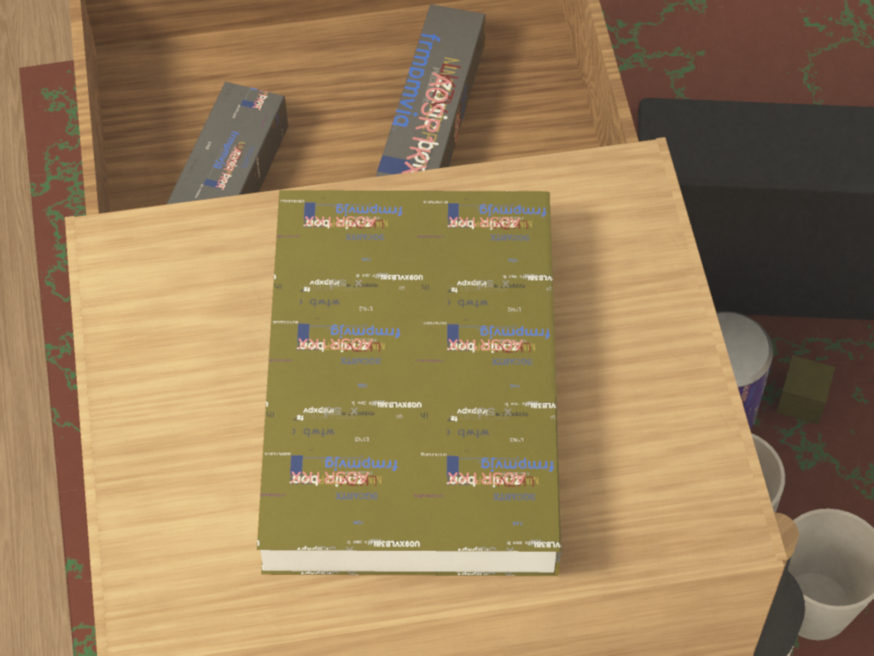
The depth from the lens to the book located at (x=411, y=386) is 3.6 feet.
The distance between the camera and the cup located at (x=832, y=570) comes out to 5.2 feet.
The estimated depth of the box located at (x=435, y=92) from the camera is 4.5 feet.
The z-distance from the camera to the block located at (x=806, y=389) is 5.4 feet.
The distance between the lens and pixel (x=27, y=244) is 9.3 feet.
